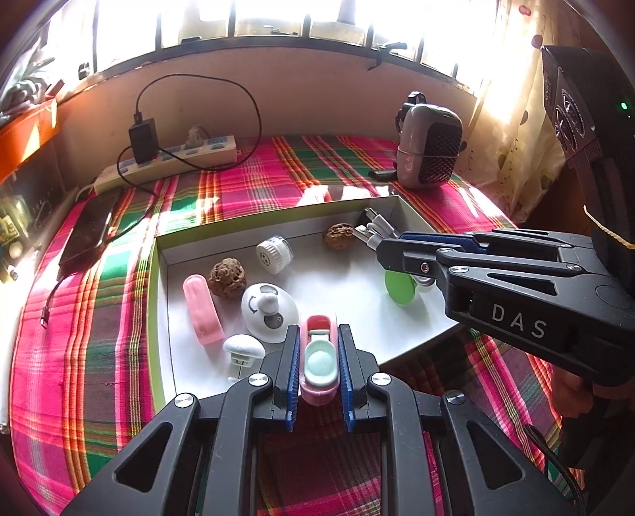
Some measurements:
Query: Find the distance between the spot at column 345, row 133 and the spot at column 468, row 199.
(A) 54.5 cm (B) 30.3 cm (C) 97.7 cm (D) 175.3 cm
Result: (B)
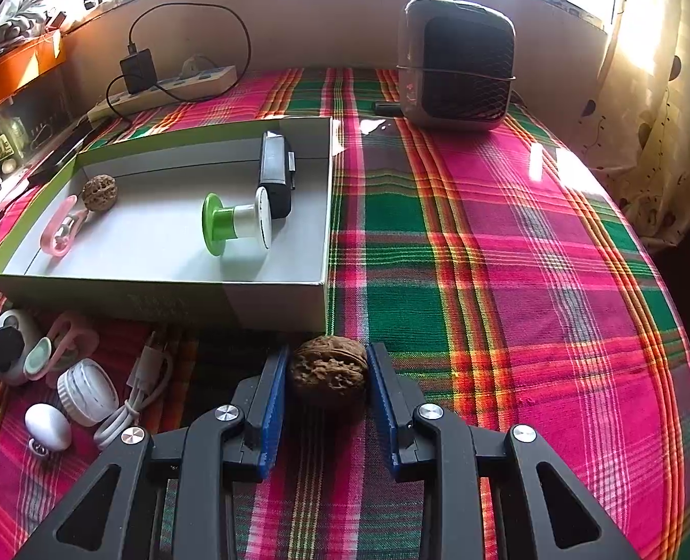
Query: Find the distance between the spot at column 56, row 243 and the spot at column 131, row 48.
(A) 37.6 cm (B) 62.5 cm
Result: (A)
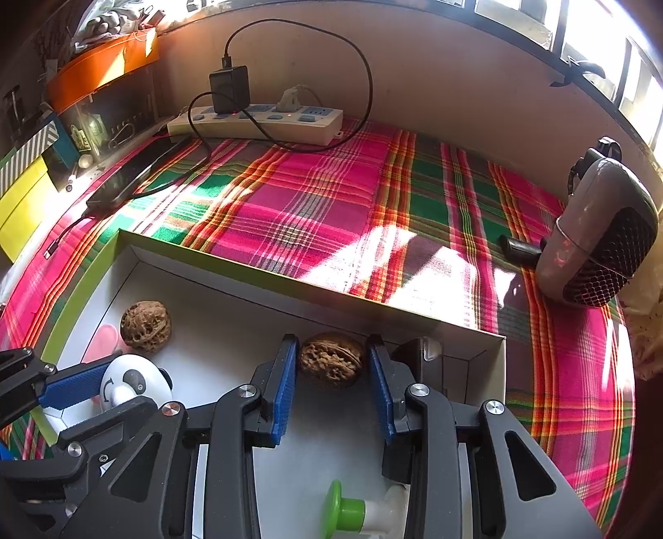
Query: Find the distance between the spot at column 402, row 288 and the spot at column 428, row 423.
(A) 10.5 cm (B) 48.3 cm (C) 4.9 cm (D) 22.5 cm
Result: (A)
